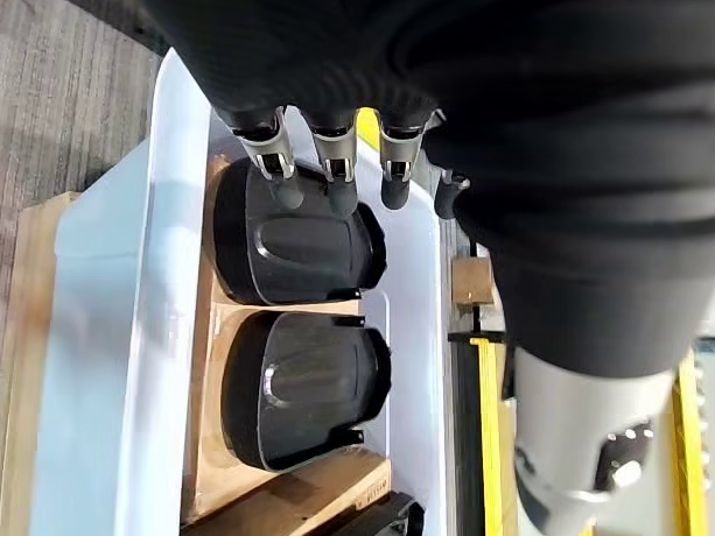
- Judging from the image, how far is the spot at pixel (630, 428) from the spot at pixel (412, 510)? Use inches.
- about 18.2 inches
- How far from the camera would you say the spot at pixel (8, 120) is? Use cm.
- about 50.2 centimetres
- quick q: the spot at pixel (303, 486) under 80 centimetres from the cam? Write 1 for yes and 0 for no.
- 1
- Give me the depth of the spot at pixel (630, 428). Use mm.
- about 62 millimetres
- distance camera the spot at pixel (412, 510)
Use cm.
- about 43.7 centimetres
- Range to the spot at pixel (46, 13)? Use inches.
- about 21.6 inches
